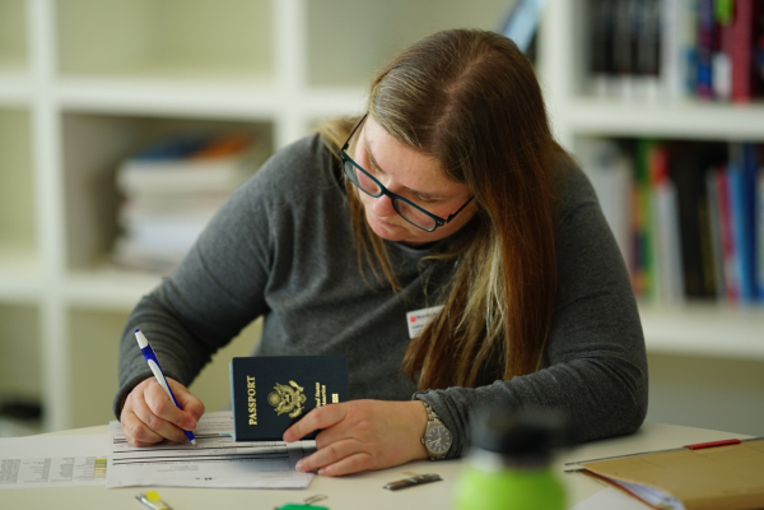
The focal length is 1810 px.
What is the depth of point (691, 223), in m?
2.717
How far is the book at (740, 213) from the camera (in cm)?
268.1
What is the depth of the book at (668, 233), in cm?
273.7
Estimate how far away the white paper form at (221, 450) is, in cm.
195.6
